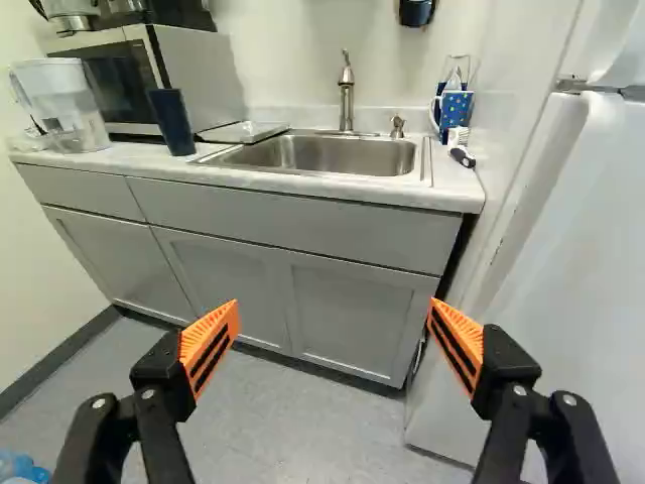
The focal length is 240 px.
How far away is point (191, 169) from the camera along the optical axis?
0.62 m

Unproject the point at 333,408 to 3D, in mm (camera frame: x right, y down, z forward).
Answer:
(-4, 582, 890)

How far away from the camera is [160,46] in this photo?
0.67 meters

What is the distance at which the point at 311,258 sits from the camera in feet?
2.17

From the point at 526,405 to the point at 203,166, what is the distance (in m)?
0.73

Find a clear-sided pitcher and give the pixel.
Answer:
[60, 104]

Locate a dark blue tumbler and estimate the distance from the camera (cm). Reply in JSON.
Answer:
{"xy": [173, 121], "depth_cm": 64.8}

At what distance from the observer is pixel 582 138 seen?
23.8 cm

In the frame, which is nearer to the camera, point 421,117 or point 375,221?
point 375,221

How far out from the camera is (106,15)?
718 mm

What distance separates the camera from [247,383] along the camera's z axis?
967mm

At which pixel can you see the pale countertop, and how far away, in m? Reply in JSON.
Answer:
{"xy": [131, 155], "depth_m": 0.715}

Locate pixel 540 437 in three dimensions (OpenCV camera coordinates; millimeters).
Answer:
(91, 82, 103)

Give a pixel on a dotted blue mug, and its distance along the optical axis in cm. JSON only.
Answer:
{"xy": [456, 110], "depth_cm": 74.4}

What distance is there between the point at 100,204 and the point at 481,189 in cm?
113.6

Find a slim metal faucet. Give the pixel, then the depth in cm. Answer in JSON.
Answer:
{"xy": [346, 91], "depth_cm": 88.2}

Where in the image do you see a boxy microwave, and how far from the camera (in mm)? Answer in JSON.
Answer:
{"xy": [197, 75], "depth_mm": 799}

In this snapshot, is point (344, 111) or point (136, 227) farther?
point (344, 111)

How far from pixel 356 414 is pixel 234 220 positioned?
79.9 centimetres

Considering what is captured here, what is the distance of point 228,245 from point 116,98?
66.5 cm

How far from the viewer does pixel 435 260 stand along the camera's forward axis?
1.817 feet

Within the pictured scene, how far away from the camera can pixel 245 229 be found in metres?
0.67

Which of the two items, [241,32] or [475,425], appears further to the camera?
[241,32]
